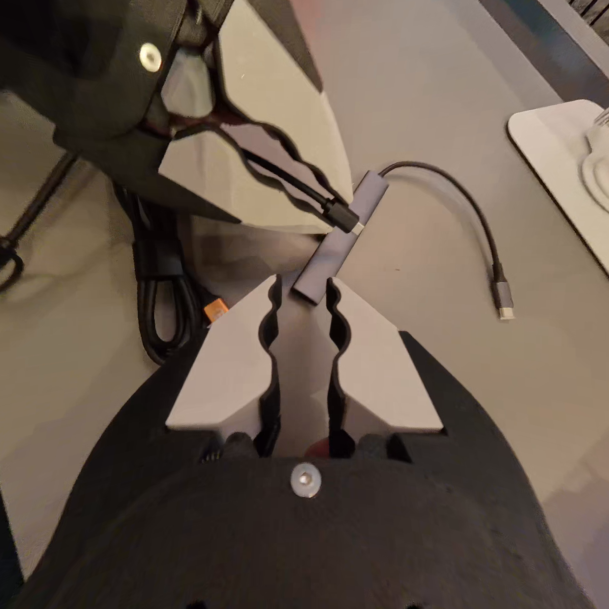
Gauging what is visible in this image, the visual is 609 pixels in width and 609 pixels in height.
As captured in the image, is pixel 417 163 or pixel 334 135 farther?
pixel 417 163

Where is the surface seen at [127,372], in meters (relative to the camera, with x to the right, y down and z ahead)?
(-0.097, 0.038, 0.141)

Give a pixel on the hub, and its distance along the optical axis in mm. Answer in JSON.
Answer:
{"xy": [332, 245], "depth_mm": 181}

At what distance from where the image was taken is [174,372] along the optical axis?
76 mm

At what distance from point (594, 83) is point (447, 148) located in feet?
0.952

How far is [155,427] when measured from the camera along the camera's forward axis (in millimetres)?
62

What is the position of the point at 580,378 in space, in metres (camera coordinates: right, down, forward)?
(0.214, 0.057, 0.198)

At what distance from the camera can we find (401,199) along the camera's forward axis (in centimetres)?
21.5

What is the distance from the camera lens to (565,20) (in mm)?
366

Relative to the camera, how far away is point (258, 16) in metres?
0.089

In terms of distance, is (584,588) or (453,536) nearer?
(453,536)

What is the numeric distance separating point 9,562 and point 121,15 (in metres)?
0.221

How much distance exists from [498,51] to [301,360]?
440mm

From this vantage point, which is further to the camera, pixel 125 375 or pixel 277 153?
pixel 277 153

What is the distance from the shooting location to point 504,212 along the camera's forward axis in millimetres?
233

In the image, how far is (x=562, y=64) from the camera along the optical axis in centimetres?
32.9

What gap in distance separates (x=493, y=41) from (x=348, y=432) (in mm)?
483

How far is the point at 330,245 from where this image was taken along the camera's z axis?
0.592 ft
